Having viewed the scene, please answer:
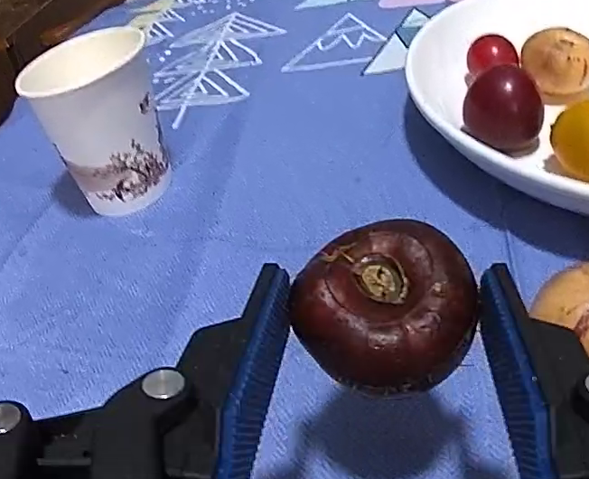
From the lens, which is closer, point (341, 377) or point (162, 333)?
point (341, 377)

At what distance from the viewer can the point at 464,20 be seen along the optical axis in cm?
32.0

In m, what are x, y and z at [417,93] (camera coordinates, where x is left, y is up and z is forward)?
(-0.057, 0.068, 0.249)

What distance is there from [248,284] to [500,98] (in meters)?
0.14

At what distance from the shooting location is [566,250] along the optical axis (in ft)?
0.68

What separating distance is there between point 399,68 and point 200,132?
5.39 inches

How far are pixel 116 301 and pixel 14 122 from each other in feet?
0.82

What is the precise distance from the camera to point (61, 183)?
32.5cm

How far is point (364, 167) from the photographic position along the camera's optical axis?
0.28m

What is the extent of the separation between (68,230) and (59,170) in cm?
6.8

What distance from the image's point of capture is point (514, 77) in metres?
0.23

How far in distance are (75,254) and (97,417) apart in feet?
0.69

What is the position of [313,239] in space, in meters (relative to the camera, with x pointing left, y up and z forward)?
(-0.009, 0.000, 0.248)

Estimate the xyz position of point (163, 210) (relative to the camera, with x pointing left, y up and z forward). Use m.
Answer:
(0.069, 0.014, 0.288)

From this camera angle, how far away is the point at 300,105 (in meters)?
0.34

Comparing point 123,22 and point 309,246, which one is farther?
point 123,22

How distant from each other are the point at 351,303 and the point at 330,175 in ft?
0.56

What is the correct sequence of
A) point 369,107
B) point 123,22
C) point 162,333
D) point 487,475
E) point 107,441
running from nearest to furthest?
point 107,441 < point 487,475 < point 162,333 < point 369,107 < point 123,22

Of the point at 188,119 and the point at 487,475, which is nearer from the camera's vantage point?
the point at 487,475

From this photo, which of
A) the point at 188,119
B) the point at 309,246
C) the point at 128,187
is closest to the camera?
the point at 309,246

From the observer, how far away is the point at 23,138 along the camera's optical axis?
37.8 centimetres

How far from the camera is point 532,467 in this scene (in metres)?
0.07

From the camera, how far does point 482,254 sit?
0.715 feet
